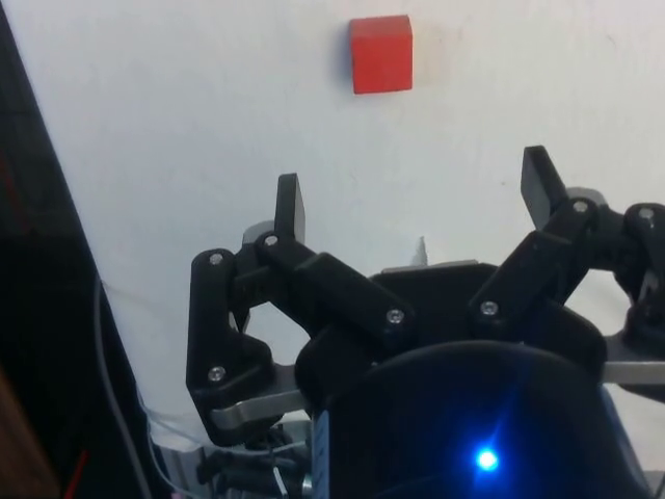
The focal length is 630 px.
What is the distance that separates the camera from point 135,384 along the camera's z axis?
86.6 cm

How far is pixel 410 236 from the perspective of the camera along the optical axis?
0.689 meters

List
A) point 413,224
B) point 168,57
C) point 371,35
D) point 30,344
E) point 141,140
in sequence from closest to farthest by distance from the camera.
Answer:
point 371,35, point 168,57, point 141,140, point 413,224, point 30,344

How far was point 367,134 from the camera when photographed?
0.618 metres

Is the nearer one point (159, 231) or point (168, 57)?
point (168, 57)

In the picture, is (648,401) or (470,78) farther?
(648,401)

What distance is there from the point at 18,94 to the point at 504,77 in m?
1.115

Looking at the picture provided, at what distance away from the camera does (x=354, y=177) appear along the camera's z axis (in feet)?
2.124

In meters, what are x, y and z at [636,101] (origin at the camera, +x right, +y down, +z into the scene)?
(0.279, -0.147, 0.589)

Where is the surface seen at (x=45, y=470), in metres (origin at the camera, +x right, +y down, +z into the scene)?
(-0.466, 0.338, 1.027)

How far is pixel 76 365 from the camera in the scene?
119.4 centimetres

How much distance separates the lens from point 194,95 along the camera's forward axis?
59.9cm

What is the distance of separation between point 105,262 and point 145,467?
1.350 feet

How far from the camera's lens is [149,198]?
0.671 m

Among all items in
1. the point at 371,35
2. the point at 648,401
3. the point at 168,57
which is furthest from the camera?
the point at 648,401

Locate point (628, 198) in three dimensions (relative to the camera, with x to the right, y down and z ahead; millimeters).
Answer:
(299, -64, 650)

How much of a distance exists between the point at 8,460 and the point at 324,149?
766 millimetres

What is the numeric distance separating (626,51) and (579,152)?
100mm

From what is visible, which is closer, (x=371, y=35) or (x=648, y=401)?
(x=371, y=35)

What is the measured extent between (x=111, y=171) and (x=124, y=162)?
18mm

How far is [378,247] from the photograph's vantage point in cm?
70.0

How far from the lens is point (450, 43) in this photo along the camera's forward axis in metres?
0.562

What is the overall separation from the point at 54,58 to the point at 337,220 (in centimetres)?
31.1
